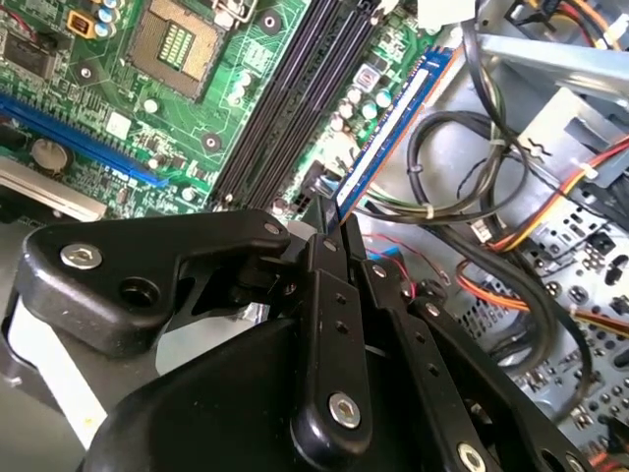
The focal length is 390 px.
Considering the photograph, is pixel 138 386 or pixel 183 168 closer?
pixel 138 386

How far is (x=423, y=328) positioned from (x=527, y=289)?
13.1 cm

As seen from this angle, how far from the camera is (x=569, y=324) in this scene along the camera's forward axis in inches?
7.73

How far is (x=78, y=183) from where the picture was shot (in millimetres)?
246

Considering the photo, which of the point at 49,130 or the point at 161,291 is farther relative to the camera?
the point at 49,130

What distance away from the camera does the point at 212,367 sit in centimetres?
6.6

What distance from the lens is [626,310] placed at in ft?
0.675

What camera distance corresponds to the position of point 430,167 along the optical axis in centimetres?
25.3

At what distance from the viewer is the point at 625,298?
208mm

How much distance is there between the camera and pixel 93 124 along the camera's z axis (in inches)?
8.97

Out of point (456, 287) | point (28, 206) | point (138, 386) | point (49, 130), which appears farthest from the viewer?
point (456, 287)

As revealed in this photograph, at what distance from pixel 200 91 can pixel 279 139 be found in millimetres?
51

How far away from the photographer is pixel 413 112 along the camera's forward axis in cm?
13.3

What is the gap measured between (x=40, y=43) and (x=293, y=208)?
16.6 cm

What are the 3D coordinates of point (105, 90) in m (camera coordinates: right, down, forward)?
(-0.118, -0.082, 0.219)

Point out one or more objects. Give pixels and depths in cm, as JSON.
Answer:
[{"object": "ram", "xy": [387, 123], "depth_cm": 14.1}, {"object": "green motherboard", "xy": [177, 128], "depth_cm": 22.9}]

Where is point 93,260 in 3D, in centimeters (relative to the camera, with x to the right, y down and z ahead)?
(-3.9, 0.4, 6.9)

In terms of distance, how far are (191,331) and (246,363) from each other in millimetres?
217
